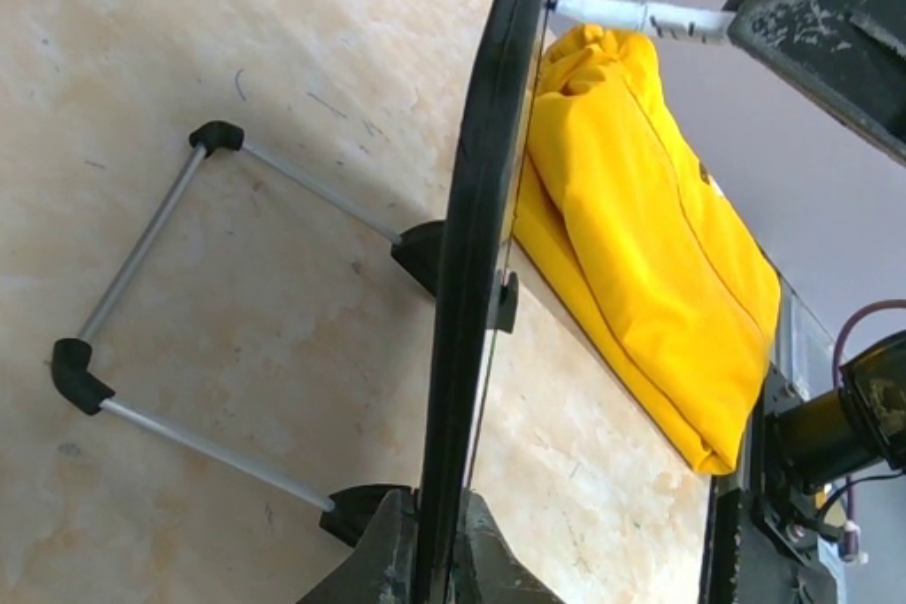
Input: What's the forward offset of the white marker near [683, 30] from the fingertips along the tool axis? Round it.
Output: 18cm
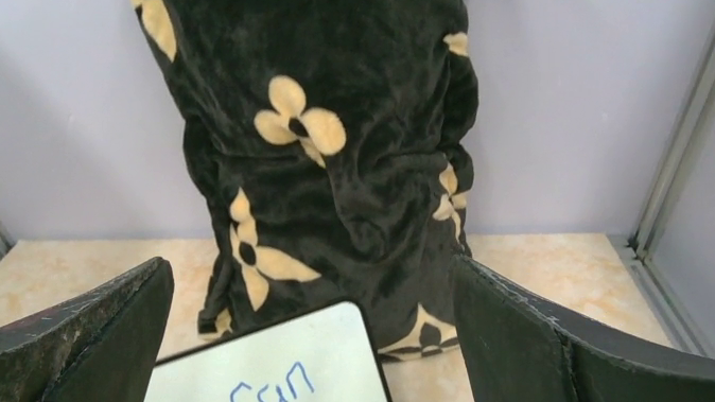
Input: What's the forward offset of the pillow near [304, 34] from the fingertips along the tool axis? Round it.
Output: 32cm
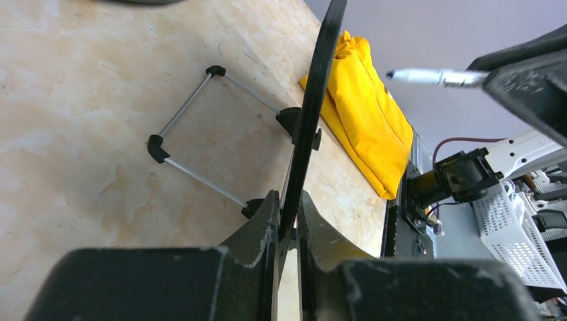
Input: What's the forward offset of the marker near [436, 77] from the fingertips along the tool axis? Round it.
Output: 6cm
